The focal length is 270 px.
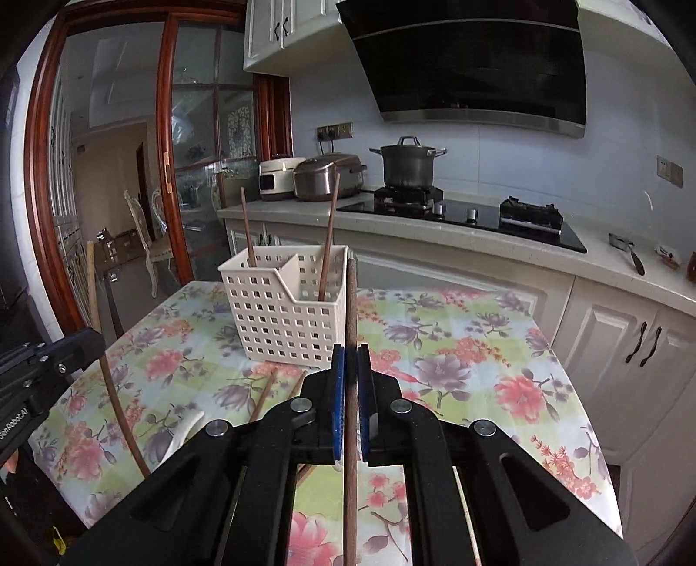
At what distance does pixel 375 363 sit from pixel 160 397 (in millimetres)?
314

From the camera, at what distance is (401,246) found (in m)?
0.74

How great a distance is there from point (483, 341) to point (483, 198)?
0.90 meters

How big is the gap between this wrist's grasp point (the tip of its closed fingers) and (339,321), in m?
0.19

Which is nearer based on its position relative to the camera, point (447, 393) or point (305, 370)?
point (447, 393)

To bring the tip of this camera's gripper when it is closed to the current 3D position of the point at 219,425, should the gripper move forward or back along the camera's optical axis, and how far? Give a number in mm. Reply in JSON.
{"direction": "back", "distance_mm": 64}

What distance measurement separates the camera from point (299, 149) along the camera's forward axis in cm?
153.9

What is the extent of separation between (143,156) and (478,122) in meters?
5.42

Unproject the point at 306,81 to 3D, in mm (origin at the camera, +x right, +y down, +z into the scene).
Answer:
(-266, -1274, 1289)

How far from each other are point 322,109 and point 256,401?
1569 mm

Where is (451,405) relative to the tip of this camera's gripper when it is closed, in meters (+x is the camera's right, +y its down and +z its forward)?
(0.119, 0.103, 0.149)

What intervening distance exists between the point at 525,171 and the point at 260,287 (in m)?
1.12

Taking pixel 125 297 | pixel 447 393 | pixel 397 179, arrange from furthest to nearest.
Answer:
pixel 125 297 → pixel 397 179 → pixel 447 393

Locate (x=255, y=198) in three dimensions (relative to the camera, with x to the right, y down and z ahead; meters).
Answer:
(-0.620, -0.590, 1.633)

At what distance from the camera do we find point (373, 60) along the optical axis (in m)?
0.81

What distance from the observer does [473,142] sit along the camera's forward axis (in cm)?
95.5

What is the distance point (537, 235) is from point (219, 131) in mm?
1636

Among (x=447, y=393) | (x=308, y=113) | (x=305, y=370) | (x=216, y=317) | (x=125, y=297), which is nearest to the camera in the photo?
(x=447, y=393)

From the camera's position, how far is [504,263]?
0.58m

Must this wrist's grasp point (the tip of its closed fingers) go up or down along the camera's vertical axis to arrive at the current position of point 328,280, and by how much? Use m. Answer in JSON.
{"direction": "up", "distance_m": 0.047}

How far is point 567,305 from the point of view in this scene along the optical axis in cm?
50.4

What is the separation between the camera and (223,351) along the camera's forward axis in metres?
0.39

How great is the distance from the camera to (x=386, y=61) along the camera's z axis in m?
0.80

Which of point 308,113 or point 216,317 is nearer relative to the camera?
point 216,317

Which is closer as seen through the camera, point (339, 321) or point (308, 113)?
point (339, 321)

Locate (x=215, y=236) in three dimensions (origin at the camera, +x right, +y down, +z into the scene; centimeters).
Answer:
(-81.9, -31.3, 146.9)

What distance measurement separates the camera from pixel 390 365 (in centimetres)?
35.2
